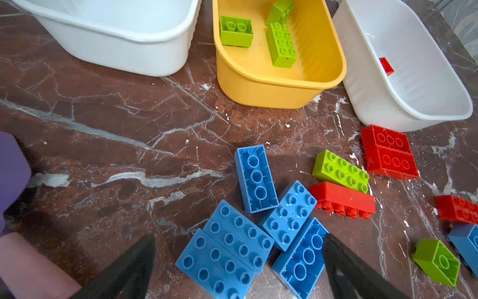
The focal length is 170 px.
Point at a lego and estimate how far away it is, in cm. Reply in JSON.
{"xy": [282, 222], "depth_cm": 17.1}
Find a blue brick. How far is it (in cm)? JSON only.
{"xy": [258, 190], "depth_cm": 17.9}
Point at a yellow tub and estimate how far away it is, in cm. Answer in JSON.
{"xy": [258, 84], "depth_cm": 18.0}
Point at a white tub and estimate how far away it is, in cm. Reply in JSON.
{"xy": [415, 99], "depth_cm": 30.6}
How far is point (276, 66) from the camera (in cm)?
26.7
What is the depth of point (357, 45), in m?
0.252
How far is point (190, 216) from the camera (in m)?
0.171
